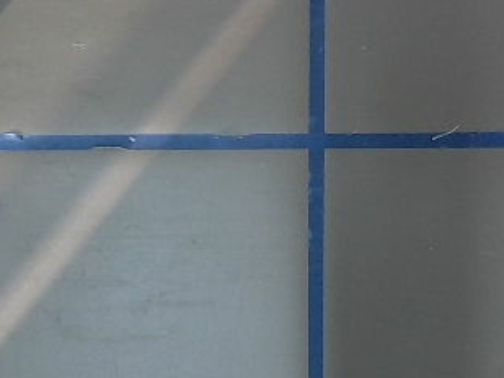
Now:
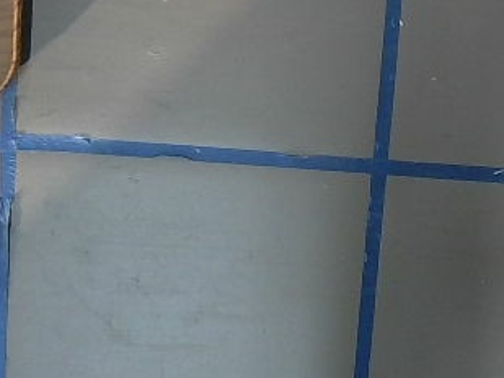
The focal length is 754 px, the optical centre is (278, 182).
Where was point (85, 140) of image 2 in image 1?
[18, 138]
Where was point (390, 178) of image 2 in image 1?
[328, 151]
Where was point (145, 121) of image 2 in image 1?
[77, 113]
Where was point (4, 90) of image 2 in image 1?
out of view
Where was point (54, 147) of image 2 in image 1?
out of view
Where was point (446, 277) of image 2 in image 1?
[393, 248]
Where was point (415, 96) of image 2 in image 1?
[346, 67]
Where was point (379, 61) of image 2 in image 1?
[306, 34]
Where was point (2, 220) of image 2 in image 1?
out of view
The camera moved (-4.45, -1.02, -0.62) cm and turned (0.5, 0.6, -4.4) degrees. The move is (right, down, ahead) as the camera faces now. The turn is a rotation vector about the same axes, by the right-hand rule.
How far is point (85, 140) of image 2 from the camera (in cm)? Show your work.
In image 1: (18, 138)
Lens distortion: small
With the camera's turn undone = (18, 138) rotated by (-0.5, -0.6, 4.4) degrees = (13, 124)
Parallax in x = 13 - 85 = -72 px
Pixels from centre = 13 - 278 = -265 px
Depth = (focal length * move right - pixels from centre * move ahead) / parallax = (754 * (-4.45) - (-265) * (-0.62)) / (-72) = (-3355.3 - 164.3) / (-72) = -3519.6 / (-72) = 48.9 cm
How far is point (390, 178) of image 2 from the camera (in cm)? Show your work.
In image 1: (328, 151)
Lens distortion: small
With the camera's turn undone = (328, 151) rotated by (-0.5, -0.6, 4.4) degrees = (322, 161)
Parallax in x = 322 - 390 = -68 px
Pixels from centre = 322 - 278 = 44 px
Depth = (focal length * move right - pixels from centre * move ahead) / parallax = (754 * (-4.45) - 44 * (-0.62)) / (-68) = (-3355.3 - (-27.28)) / (-68) = -3328.02 / (-68) = 48.9 cm
